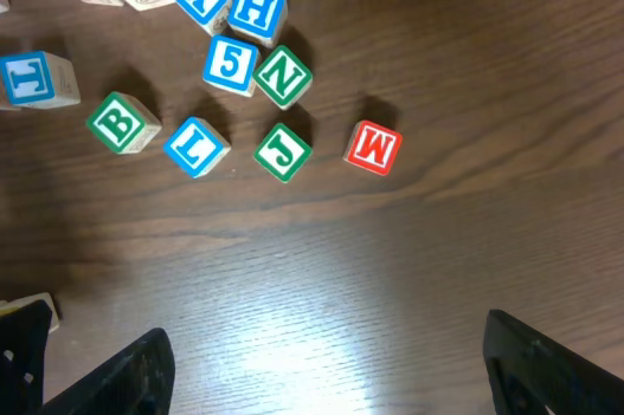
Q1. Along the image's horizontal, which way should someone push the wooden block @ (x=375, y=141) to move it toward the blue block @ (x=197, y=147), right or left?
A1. left

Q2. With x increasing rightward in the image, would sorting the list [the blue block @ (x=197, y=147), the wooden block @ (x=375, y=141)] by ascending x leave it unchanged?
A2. yes

